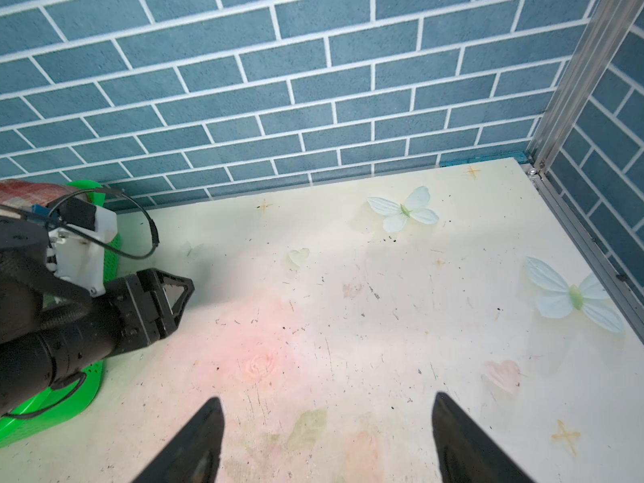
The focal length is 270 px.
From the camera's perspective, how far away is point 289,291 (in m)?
0.40

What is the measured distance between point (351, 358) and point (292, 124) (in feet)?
1.17

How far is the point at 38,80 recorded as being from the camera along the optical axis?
16.06 inches

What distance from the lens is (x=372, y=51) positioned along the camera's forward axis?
0.39 m

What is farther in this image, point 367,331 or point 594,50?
point 594,50

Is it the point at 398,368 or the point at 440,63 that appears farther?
the point at 440,63

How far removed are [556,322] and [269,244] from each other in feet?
1.31

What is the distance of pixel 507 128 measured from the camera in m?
0.48

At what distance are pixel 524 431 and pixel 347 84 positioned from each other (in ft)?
1.51

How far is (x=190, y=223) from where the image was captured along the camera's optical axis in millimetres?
512

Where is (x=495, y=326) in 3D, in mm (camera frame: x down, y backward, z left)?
(98, -327, -212)

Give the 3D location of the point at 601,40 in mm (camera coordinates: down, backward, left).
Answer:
(-255, -376, -378)

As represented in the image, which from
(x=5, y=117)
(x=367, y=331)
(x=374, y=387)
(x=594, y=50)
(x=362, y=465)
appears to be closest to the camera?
(x=362, y=465)

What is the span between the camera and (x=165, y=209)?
0.55 m

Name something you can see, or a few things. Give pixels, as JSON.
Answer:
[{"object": "plaid skirt", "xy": [10, 192]}]

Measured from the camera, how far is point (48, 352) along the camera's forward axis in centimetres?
17.9

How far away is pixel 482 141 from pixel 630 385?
15.09 inches

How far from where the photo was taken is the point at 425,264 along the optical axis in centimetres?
39.0
